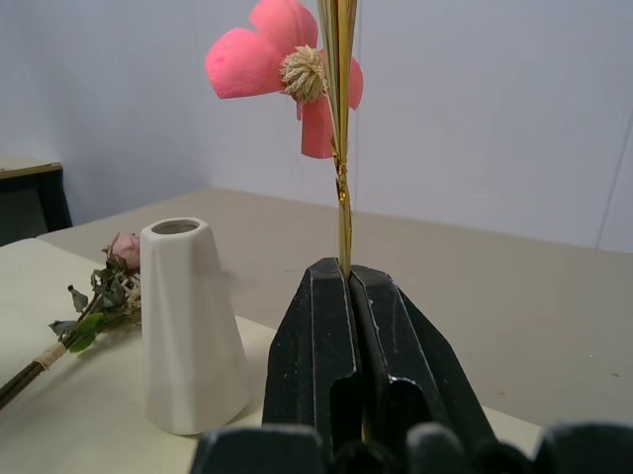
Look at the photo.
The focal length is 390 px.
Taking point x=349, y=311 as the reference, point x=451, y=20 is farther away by 507 millimetres.
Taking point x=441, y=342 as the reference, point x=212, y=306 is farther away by 189 millimetres.
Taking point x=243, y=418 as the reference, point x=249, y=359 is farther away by 62 millimetres.
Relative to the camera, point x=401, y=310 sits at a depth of 71 millimetres.
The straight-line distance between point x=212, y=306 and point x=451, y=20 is 559 millimetres.
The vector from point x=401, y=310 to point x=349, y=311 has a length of 10 millimetres.
